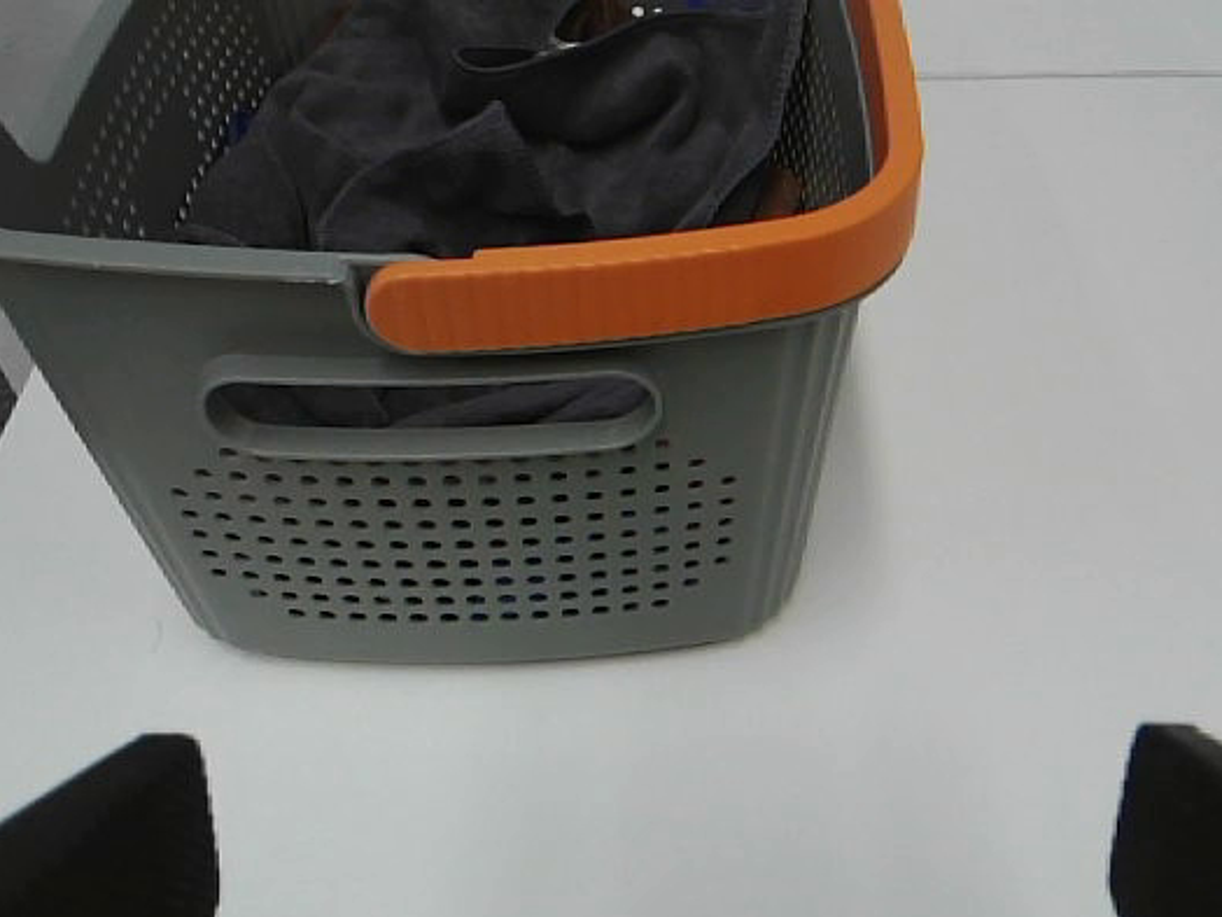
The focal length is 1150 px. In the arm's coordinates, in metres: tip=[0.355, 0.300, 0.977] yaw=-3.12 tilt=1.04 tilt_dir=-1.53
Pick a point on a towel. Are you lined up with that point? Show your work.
Towel: at (509, 129)
Where the gripper would land if it went straight down: below the image
Error right in the image ≈ -0.060 m
Error up in the image ≈ 0.340 m
Image right, in the arm's axes = (cos(yaw), sin(yaw)) = (cos(-3.12), sin(-3.12)) = (-1.000, -0.022)
Image up, in the arm's axes = (-sin(yaw), cos(yaw)) = (0.022, -1.000)
Move = error right × image right + error up × image up = -0.060 × (-1.000, -0.022) + 0.340 × (0.022, -1.000) = (0.067, -0.339) m
Target = tip + move = (0.355, 0.300) + (0.067, -0.339) = (0.422, -0.039) m
Length of the move = √(0.067² + (-0.339)²) = 0.346 m
Lined up (within 0.02 m)? 0.346 ≥ 0.02, so no
